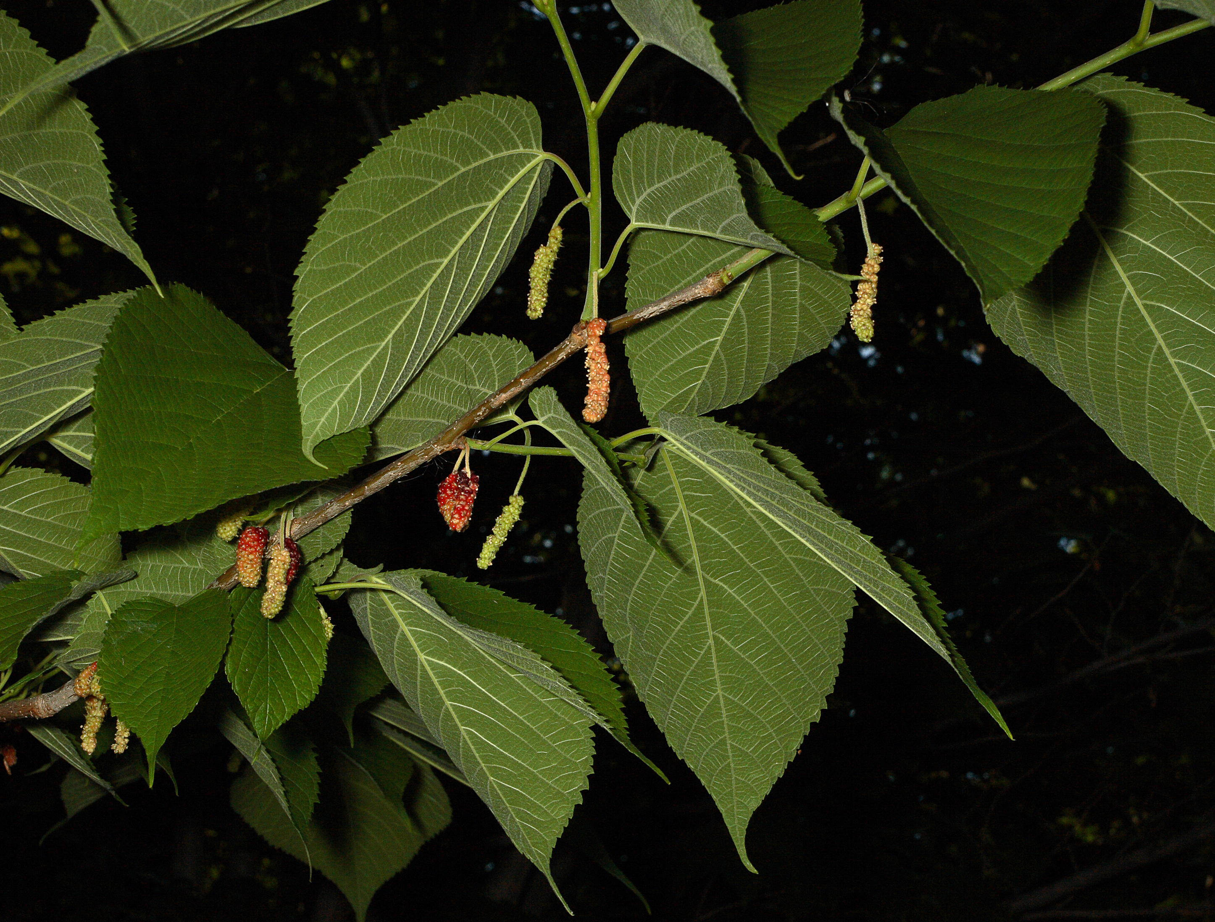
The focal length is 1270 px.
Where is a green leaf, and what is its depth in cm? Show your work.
Pixel: (717, 622)
Edges: (658, 451), (750, 866)
Size in pixels = sqrt((750 - 658)^2 + (866 - 451)^2) = 425 px
Actual size ≈ 13.0 cm
Depth = focal length * actual size / size in pixels = 1270 * 13.0 / 425 = 38.8 cm
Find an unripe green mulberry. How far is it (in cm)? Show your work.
Pixel: (542, 275)
Edges: (531, 318), (554, 227)
Size in pixels = sqrt((554 - 531)^2 + (318 - 227)^2) = 94 px
Actual size ≈ 3.0 cm
Depth = focal length * actual size / size in pixels = 1270 * 3.0 / 94 = 40.5 cm
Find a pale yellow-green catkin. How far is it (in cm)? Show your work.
Pixel: (866, 295)
Edges: (860, 340), (875, 243)
Size in pixels = sqrt((875 - 860)^2 + (340 - 243)^2) = 98 px
Actual size ≈ 2.8 cm
Depth = focal length * actual size / size in pixels = 1270 * 2.8 / 98 = 36.3 cm
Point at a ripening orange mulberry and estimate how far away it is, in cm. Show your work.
Pixel: (597, 372)
Edges: (595, 422), (597, 317)
Size in pixels = sqrt((597 - 595)^2 + (422 - 317)^2) = 105 px
Actual size ≈ 3.0 cm
Depth = focal length * actual size / size in pixels = 1270 * 3.0 / 105 = 36.3 cm
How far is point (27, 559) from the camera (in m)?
0.401
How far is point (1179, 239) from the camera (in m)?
0.344
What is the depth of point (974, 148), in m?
0.293
